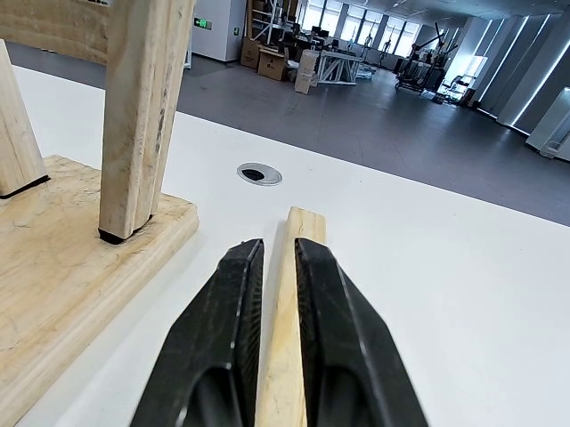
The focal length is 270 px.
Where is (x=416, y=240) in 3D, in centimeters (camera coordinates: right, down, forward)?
(15.1, 1.1, 30.4)

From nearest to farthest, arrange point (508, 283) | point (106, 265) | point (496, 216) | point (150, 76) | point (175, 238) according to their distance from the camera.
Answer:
point (150, 76) → point (106, 265) → point (175, 238) → point (508, 283) → point (496, 216)

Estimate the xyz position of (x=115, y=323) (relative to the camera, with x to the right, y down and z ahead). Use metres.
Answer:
(-0.097, 0.054, 0.158)

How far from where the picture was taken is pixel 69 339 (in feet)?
0.42

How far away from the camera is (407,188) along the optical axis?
16.31 inches

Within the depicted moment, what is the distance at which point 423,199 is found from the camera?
392 millimetres

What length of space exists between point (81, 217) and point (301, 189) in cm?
22.7

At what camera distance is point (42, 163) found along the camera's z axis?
20.1 centimetres

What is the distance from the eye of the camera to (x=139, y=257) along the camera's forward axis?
16.8cm

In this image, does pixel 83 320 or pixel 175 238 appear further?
pixel 175 238

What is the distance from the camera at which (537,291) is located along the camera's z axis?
276 mm

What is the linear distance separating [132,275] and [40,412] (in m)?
0.07

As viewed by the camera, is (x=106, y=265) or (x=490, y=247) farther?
(x=490, y=247)

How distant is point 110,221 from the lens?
0.529 ft

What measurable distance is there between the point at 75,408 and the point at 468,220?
17.39 inches

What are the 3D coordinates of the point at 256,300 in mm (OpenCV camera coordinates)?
(-7, 19, 74)

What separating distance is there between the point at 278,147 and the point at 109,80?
319 mm

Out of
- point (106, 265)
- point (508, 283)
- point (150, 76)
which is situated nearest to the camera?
point (150, 76)

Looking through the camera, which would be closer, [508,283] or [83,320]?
[83,320]

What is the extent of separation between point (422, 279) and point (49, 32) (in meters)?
0.31

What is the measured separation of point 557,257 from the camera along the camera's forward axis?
13.48 inches

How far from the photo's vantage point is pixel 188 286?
18.9cm

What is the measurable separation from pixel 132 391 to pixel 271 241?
14.8 cm
